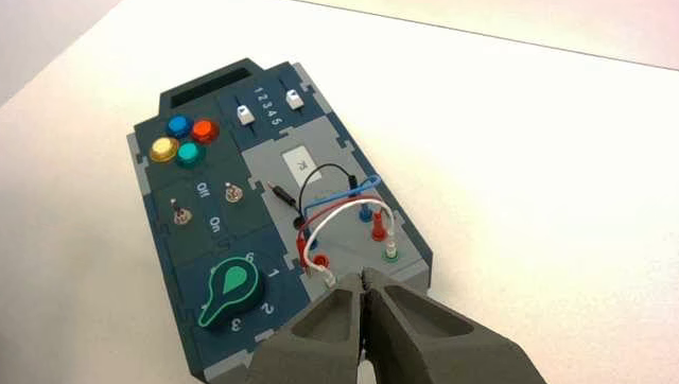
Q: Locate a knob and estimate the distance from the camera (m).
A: (231,293), 0.36 metres
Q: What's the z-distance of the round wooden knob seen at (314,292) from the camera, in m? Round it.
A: I can't spot any round wooden knob.
